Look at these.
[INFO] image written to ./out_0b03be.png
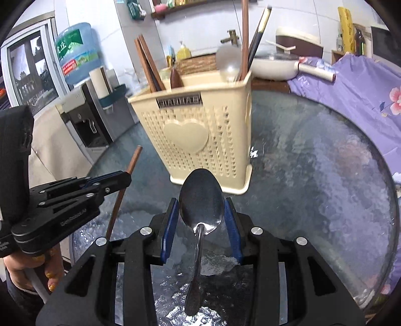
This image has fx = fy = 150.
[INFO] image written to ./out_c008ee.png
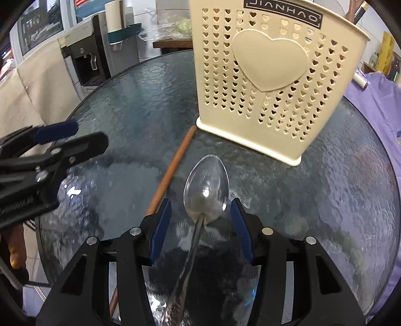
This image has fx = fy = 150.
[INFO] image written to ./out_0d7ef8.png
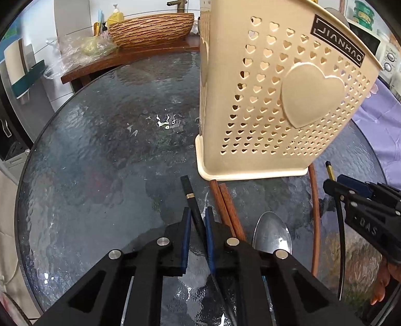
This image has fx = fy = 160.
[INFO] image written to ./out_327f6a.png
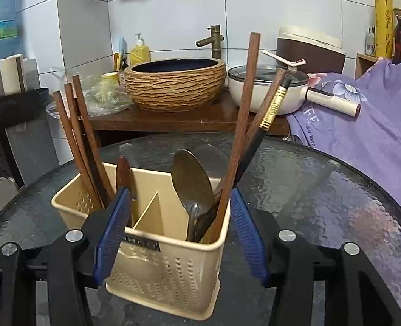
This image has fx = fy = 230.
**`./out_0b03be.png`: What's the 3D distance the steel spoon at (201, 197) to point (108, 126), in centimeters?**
89.1 cm.

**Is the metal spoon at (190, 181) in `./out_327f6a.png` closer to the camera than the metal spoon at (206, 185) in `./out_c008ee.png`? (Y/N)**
N.

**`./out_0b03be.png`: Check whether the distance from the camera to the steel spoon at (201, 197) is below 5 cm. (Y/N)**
N.

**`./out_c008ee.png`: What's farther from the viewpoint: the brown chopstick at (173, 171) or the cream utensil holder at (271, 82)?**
The brown chopstick.

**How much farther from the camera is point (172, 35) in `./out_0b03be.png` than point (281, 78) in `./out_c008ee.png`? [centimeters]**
75.4 cm.

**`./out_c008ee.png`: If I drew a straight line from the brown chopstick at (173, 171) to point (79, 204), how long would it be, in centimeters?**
11.4 cm.

